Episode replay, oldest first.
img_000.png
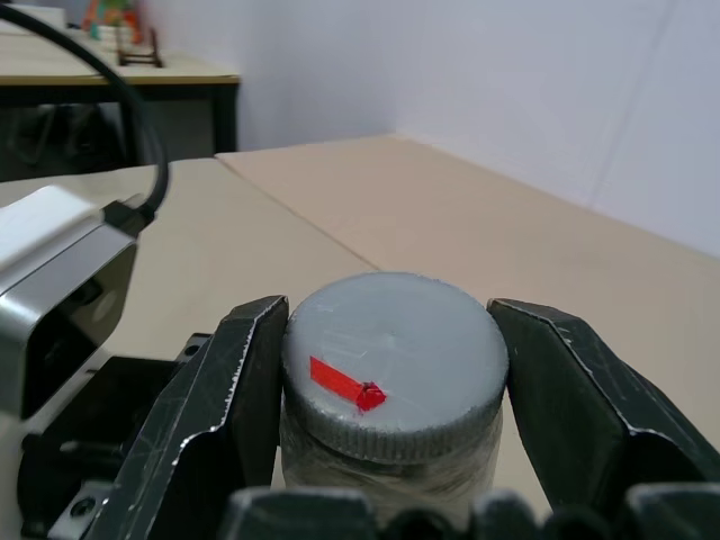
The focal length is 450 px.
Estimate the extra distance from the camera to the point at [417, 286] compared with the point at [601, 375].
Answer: 4.2 cm
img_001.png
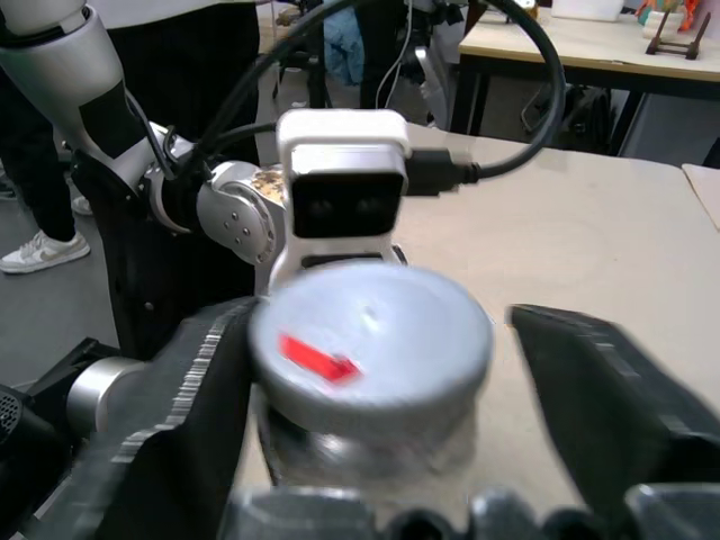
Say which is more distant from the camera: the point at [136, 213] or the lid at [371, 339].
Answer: The point at [136, 213]
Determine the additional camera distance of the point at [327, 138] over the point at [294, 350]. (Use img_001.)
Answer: 6.9 cm
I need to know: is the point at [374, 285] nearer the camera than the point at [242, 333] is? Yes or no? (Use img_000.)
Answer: No
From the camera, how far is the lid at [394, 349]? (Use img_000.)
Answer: 8.8 cm
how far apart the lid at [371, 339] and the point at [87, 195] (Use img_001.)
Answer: 31.1 cm
